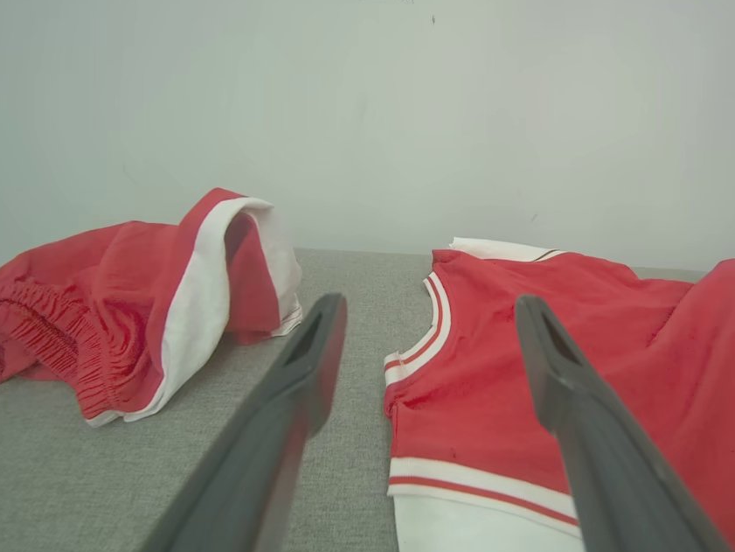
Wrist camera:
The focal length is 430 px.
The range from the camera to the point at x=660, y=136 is 563 mm.
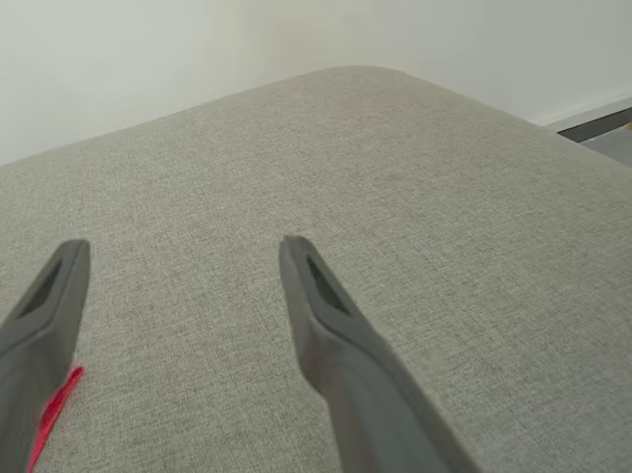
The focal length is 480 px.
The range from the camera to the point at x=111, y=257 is 247 mm.
